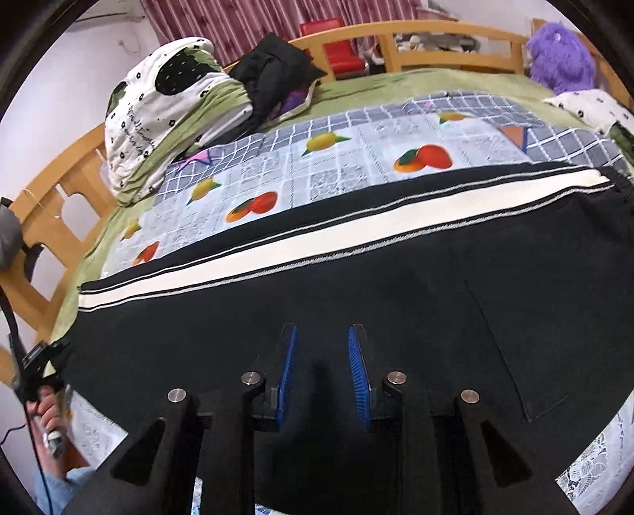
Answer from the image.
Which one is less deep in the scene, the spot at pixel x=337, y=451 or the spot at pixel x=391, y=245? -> spot at pixel x=337, y=451
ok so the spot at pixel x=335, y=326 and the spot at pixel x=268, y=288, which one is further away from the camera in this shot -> spot at pixel x=268, y=288
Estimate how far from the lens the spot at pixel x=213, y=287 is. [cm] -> 23.4
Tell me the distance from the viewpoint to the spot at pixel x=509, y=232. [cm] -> 15.8
